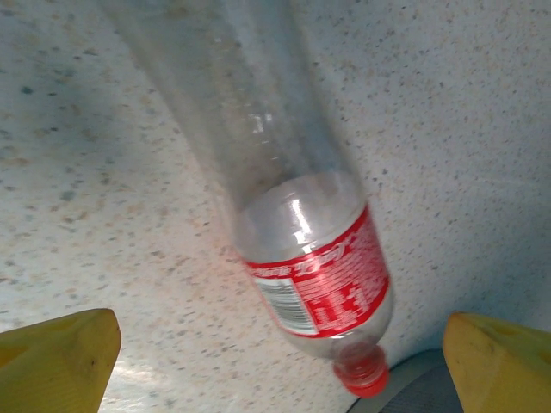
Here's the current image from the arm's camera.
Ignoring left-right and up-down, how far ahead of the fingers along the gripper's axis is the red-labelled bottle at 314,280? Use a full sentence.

Only counting the approach direction, the red-labelled bottle at 314,280 is forward of the fingertip plane by 30 mm.

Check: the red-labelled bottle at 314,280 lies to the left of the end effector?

Nope.

